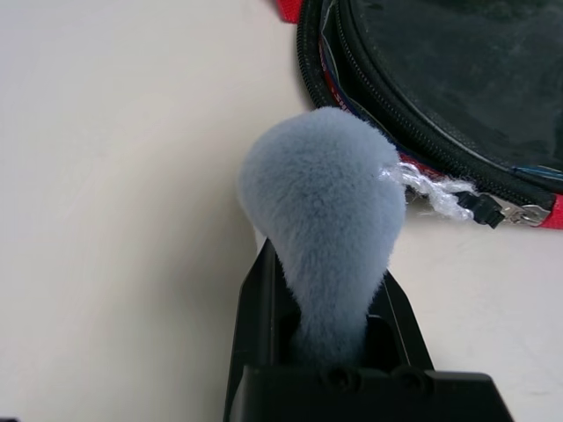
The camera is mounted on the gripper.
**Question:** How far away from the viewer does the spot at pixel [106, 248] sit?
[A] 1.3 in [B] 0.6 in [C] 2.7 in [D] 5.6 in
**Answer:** D

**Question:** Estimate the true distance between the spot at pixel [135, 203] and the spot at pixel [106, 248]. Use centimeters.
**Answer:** 2.2 cm.

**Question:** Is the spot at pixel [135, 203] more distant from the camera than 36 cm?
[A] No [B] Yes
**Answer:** A

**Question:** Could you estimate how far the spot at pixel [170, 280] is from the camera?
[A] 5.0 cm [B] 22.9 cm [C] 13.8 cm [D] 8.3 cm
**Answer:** C

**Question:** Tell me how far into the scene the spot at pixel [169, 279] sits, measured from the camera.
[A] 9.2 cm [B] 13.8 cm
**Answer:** B

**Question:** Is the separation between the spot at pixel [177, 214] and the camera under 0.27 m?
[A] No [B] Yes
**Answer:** B

